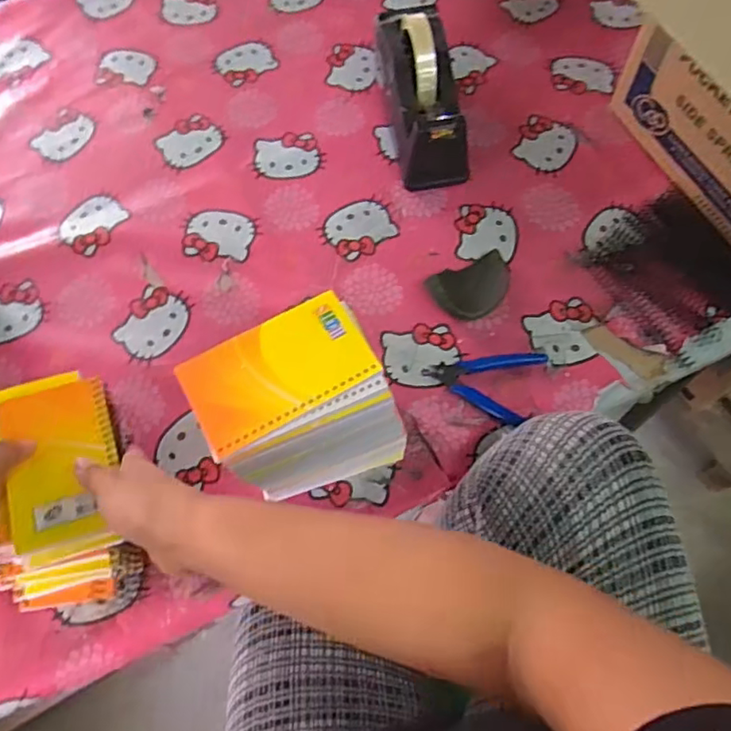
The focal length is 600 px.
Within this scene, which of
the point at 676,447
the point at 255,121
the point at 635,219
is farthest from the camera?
the point at 676,447

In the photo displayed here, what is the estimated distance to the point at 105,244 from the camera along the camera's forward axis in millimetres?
692

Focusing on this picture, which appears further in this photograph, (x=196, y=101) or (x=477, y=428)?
(x=196, y=101)

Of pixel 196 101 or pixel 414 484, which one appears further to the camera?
pixel 196 101

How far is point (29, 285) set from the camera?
0.674 metres

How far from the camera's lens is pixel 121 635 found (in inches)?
20.49

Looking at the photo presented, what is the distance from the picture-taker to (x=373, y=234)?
2.258ft

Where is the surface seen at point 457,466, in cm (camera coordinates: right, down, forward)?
(8.6, 9.4, 56.2)

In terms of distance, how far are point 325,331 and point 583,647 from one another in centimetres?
26.6

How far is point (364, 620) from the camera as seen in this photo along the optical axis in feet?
1.161

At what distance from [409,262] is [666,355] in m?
0.283

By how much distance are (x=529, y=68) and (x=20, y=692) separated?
87.8cm

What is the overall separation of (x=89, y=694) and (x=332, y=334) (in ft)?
3.304

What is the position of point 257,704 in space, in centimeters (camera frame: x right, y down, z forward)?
(-9.3, 29.2, 51.8)

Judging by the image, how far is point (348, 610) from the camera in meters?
0.359

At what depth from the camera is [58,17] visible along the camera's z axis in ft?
2.792

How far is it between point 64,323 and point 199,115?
31.7cm

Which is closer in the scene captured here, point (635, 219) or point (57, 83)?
point (635, 219)

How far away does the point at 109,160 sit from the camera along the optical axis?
744 mm

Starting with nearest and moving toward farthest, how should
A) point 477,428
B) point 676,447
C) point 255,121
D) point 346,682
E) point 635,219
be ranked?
point 346,682 < point 477,428 < point 635,219 < point 255,121 < point 676,447

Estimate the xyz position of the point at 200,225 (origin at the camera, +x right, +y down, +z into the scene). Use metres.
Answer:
(-0.192, -0.164, 0.701)

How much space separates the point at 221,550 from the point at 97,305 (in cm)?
39.0

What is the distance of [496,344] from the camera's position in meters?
0.623
